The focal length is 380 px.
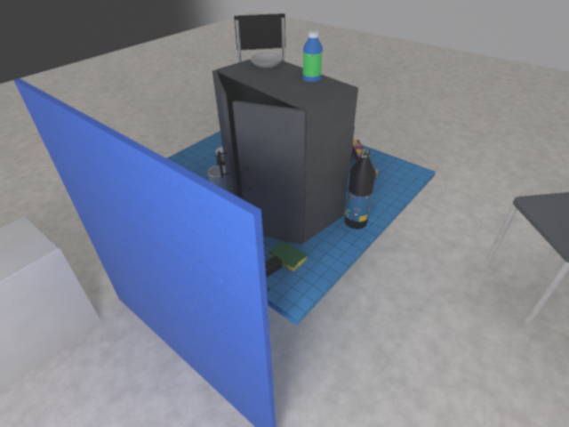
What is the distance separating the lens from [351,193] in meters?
1.34

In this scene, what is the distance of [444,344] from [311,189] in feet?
3.54

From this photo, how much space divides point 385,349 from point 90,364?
134.2 cm

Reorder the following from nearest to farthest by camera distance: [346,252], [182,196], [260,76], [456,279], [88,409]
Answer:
[182,196] < [260,76] < [346,252] < [88,409] < [456,279]

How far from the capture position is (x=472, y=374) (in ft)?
5.41

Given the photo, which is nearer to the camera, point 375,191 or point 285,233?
point 285,233

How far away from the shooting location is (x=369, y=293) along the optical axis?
1.99m

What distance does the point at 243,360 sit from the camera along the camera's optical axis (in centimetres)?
117.6

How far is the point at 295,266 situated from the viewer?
1269mm

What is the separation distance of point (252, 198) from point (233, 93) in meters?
0.40

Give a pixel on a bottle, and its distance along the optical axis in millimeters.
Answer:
[312, 58], 1154 millimeters

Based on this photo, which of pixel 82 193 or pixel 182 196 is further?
pixel 82 193

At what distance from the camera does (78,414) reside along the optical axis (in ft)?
5.07

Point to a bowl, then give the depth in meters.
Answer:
(266, 59), 1.342 meters

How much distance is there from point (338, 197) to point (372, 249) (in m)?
0.94

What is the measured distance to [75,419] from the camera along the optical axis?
5.025 ft

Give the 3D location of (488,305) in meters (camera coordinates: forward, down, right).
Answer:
(1.921, 0.466, 1.033)

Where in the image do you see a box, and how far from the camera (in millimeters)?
[272, 265], 1249 millimeters

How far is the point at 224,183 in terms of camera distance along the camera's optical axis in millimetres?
1595

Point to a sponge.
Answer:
(288, 255)

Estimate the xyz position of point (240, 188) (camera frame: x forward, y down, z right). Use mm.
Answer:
(1626, -109, -189)
